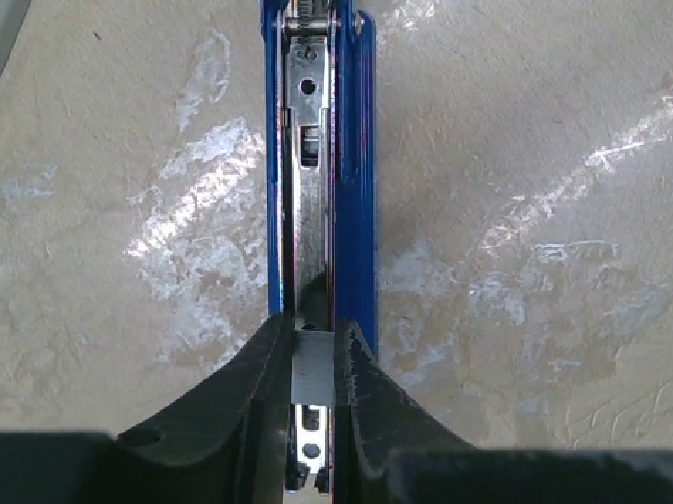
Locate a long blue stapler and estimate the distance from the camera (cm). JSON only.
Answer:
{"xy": [362, 176], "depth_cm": 16.6}

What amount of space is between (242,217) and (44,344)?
0.09 metres

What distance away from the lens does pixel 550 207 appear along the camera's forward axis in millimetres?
170

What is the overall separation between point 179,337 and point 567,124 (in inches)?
5.79

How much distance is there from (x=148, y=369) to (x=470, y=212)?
128 millimetres

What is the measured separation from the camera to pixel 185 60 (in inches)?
6.77

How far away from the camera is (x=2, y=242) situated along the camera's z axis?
0.20 metres

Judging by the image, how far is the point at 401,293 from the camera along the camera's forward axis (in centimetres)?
18.4

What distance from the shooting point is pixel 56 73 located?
179mm

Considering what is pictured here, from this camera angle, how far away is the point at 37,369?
0.693ft

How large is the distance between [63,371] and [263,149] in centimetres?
11.6

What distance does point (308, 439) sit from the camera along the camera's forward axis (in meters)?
0.17

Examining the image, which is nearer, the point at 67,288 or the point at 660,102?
the point at 660,102

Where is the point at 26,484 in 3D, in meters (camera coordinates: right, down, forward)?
(-0.018, 0.013, 0.032)

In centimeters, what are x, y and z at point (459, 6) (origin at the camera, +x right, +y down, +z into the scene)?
(3.6, -7.1, 15.8)

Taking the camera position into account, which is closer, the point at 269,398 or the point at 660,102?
the point at 269,398

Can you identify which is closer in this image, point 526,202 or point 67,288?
point 526,202

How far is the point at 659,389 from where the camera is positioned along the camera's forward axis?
181mm
